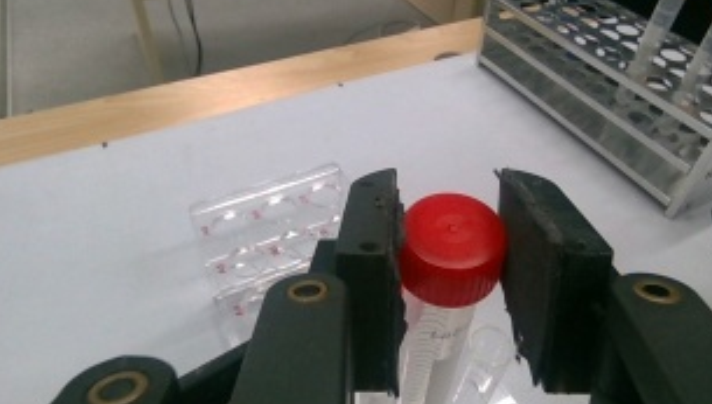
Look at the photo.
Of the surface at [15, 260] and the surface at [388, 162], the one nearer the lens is the surface at [15, 260].
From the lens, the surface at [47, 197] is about 35.4 cm away.
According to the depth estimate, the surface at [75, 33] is 200.7 cm from the camera.
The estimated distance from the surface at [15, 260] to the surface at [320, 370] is 32.3 cm.
